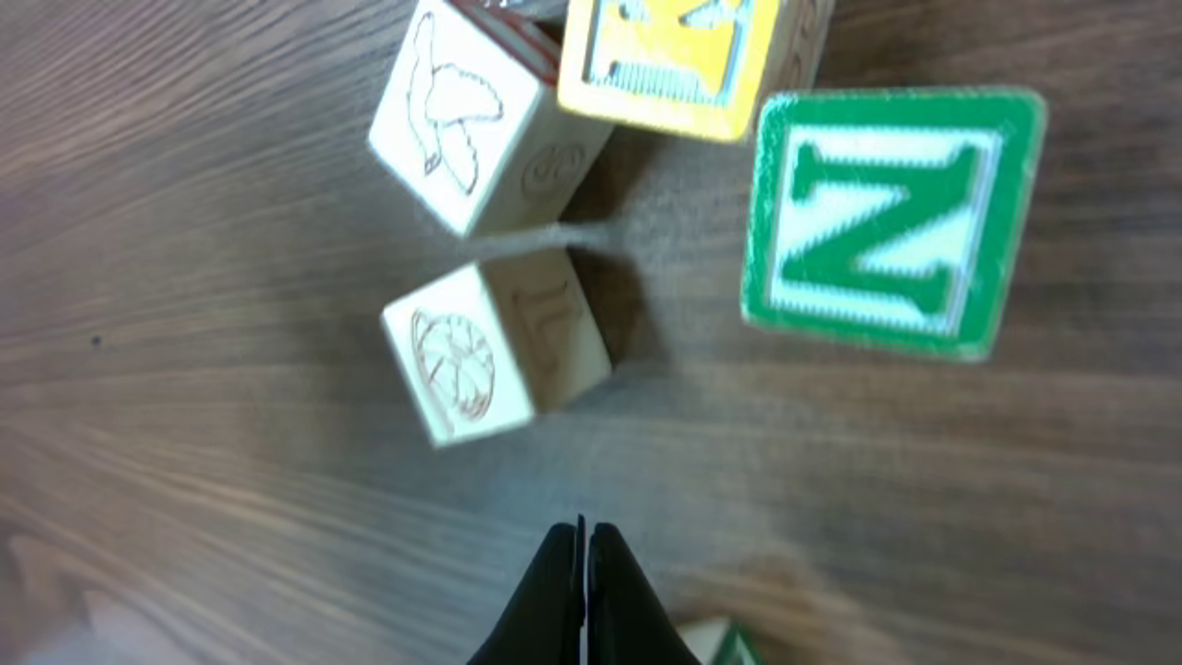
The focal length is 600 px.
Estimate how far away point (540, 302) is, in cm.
11.7
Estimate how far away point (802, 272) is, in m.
0.08
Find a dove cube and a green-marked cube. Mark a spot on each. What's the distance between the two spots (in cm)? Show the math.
Dove cube: at (473, 137), depth ≈ 9.8 cm
Green-marked cube: at (896, 169), depth ≈ 6.9 cm
Offset in the image plane ≈ 5.6 cm
Depth offset = 9.8 - 6.9 = 2.9 cm
Straight-line distance = sqrt(offset in the image plane^2 + depth offset^2) = sqrt(5.6^2 + 2.9^2) = 6.3 cm
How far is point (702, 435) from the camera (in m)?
0.12
